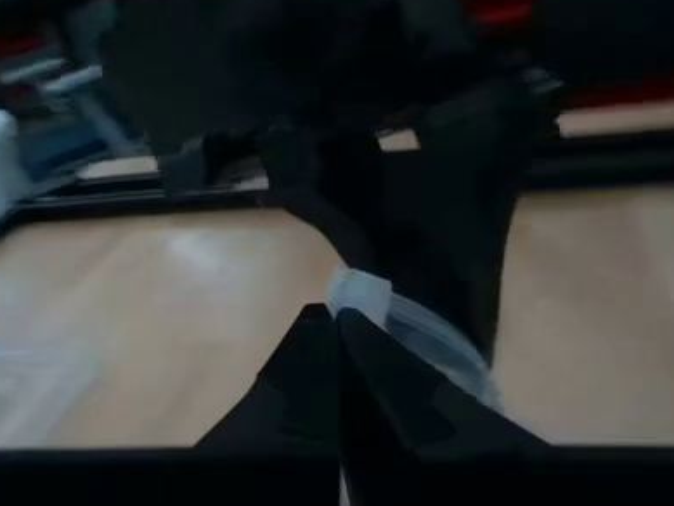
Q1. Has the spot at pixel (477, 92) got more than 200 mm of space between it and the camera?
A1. No

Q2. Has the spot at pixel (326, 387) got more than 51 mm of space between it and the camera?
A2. Yes

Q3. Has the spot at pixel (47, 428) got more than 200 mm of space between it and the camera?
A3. Yes

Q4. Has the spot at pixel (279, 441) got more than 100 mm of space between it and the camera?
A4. No

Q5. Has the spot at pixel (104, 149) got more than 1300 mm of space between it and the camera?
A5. Yes

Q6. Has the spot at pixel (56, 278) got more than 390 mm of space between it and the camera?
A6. Yes

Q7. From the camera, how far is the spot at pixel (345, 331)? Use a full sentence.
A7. From the lens, the spot at pixel (345, 331) is about 93 mm away.

